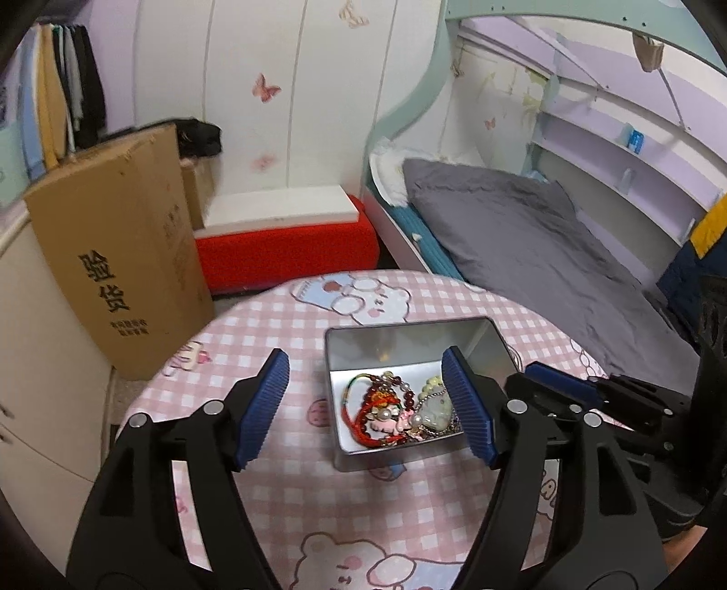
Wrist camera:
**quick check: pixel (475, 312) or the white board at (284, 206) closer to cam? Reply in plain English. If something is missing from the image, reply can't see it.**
Pixel (475, 312) is nearer the lens.

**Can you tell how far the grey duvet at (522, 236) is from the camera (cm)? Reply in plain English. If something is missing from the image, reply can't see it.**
93.5 cm or so.

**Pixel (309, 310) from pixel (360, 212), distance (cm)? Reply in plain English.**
My estimate is 102.4 cm.

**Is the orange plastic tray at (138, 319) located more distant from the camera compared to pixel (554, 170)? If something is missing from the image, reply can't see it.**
can't see it

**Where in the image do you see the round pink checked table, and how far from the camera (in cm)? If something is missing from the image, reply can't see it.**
(273, 499), 14.8 cm

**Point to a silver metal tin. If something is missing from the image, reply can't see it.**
(364, 338)

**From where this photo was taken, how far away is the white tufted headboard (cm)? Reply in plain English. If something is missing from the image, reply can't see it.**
can't see it

